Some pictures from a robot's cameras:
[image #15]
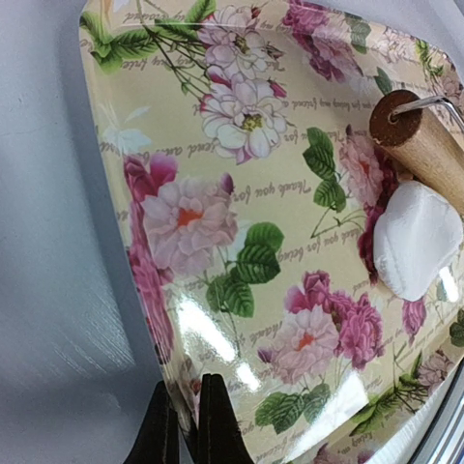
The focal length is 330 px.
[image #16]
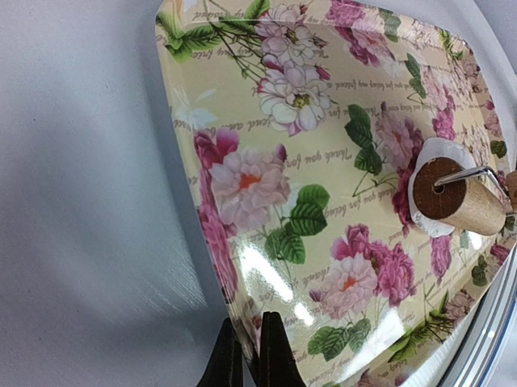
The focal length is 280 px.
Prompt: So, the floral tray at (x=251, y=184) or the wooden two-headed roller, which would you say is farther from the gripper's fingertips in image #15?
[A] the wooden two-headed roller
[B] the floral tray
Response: [A] the wooden two-headed roller

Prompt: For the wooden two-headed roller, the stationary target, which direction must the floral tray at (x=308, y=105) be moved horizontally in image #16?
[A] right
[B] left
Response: [A] right

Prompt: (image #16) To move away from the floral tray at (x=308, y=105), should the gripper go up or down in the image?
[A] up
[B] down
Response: [B] down

